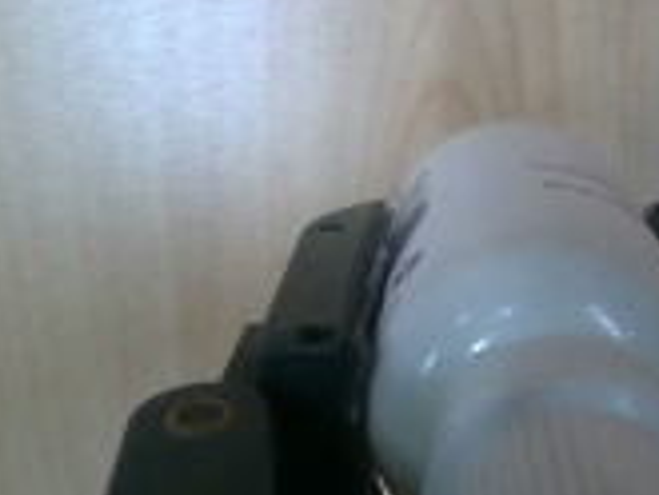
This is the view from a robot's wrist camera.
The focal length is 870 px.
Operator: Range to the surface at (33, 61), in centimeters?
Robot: I'd say 14.5cm.
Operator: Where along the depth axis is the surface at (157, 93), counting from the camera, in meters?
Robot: 0.144m, roughly.
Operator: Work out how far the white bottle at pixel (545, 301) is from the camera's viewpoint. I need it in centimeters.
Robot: It's 7.1cm away.
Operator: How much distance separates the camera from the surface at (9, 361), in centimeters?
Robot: Somewhere near 16.7cm.
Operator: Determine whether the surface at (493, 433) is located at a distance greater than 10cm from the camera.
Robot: nope
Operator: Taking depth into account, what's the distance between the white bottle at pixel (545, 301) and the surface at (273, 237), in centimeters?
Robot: It comes to 8.4cm.
